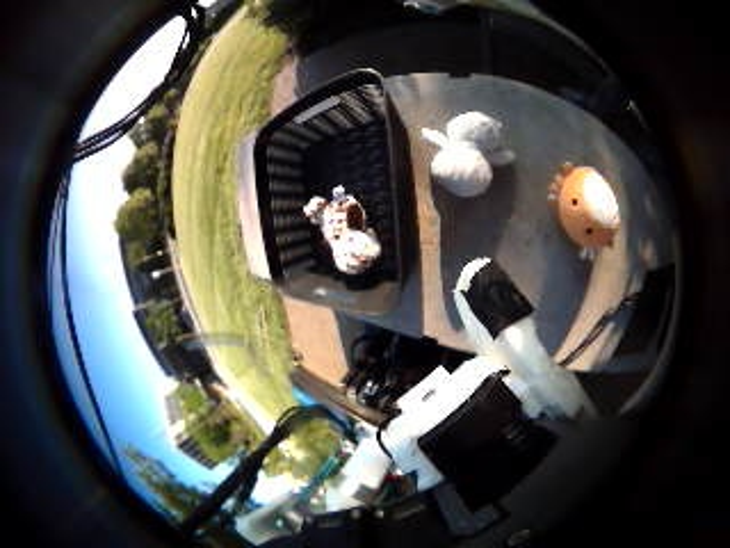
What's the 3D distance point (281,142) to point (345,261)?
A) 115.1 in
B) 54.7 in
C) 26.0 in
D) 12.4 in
D
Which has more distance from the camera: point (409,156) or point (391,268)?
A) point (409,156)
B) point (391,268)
B
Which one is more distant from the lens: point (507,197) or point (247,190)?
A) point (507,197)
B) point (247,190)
B
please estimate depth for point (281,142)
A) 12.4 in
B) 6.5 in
A
